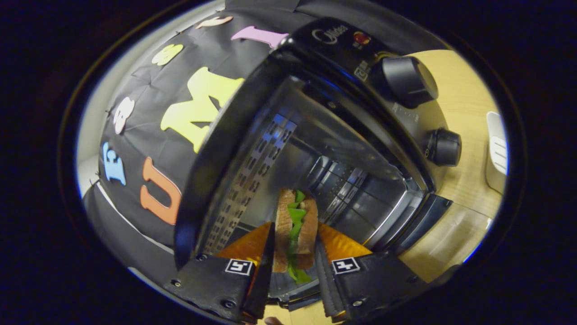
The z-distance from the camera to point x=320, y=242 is 3.7 inches.
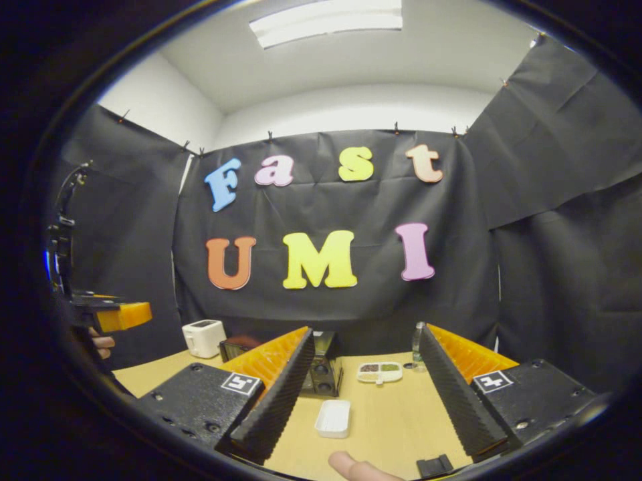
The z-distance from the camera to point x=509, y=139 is 21.1 inches.
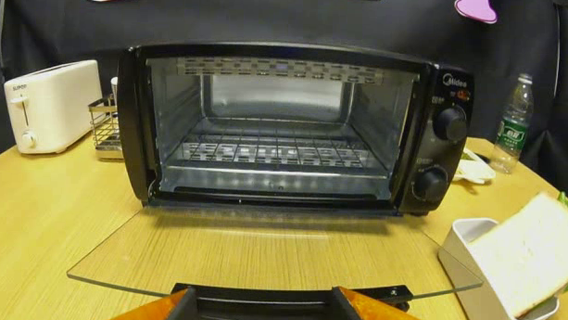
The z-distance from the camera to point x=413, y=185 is 10.7 inches.
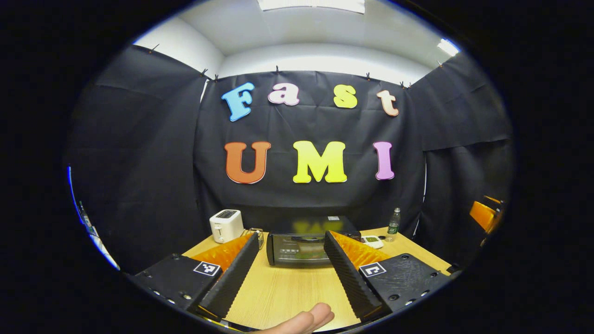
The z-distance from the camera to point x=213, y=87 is 34.8 inches.
